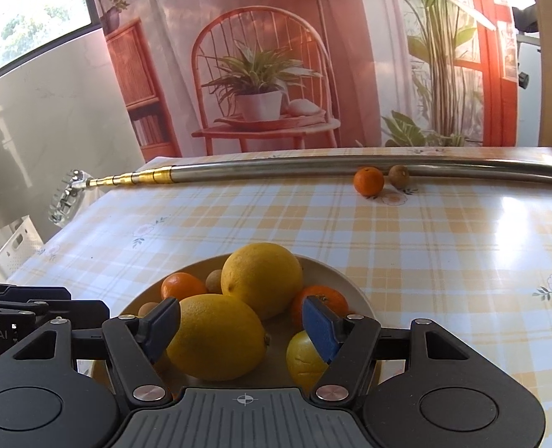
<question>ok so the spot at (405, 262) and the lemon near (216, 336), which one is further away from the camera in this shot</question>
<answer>The spot at (405, 262) is farther.</answer>
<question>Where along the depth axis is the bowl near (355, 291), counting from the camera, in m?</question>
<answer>Approximately 0.207 metres.</answer>
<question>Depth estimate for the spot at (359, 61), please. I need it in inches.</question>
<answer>The camera is 26.8 inches from the spot at (359, 61).</answer>
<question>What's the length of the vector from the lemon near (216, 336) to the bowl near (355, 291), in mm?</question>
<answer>Best guess: 100 millimetres.</answer>
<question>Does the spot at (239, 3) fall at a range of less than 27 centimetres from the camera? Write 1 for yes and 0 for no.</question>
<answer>0</answer>
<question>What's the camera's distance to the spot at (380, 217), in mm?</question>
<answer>It's about 325 millimetres away.</answer>
